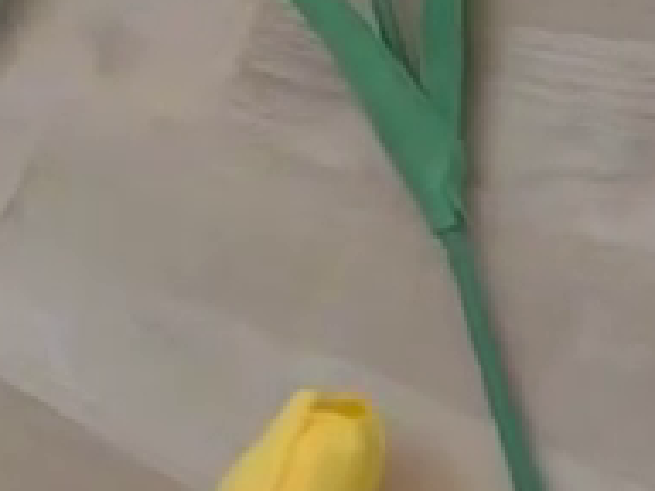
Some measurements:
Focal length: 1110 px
What's the depth of the loose yellow tulip @ (298, 479) in this frame (cm)?
The depth is 23.1 cm.
Of point (353, 369) and point (18, 366), which sits deeper in the scene?
I think point (18, 366).
What's the z-distance of point (121, 421) from the camera (cm)?
About 30.3 cm.
From where this photo was taken, how far away is point (472, 257) (cm)?
I'd say 27.3 cm.
Point (615, 42) and point (202, 172): which one is nearer to the camera?
point (615, 42)
Give me the direct distance from point (18, 366) to the loose yellow tulip @ (298, 479). Give it in cm.
Best guess: 13.5 cm.
Estimate depth: point (267, 59). Give it in cm.
Approximately 33.1 cm.
